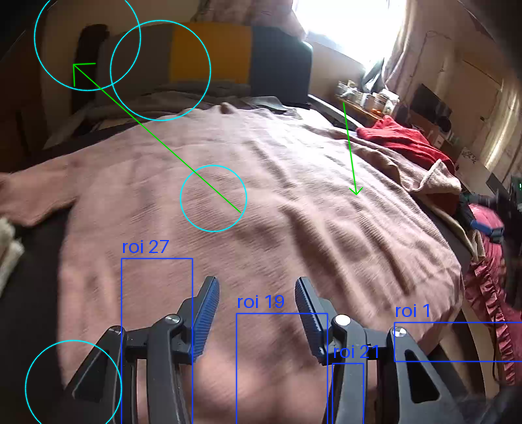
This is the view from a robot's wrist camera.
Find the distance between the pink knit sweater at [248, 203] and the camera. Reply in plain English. The depth at the pink knit sweater at [248, 203] is 20.9 centimeters.
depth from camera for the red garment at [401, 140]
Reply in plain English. The camera is separated from the red garment at [401, 140] by 39.8 centimeters.
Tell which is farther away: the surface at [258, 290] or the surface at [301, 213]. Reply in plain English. From the camera's viewpoint, the farther of the surface at [258, 290] and the surface at [301, 213] is the surface at [301, 213].
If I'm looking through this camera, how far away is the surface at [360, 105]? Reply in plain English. Along the camera's viewing axis, the surface at [360, 105] is 109.9 centimeters out.
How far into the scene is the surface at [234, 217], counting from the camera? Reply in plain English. Looking through the camera, the surface at [234, 217] is about 19.3 centimeters away.
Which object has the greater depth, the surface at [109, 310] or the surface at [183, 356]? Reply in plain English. Depth comparison of the surface at [109, 310] and the surface at [183, 356]: the farther is the surface at [109, 310].
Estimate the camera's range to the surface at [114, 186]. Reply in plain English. From the viewpoint of this photo, the surface at [114, 186] is 19.6 centimeters away.
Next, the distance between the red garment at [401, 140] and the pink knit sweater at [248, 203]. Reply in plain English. The red garment at [401, 140] and the pink knit sweater at [248, 203] sit about 48.1 centimeters from each other.
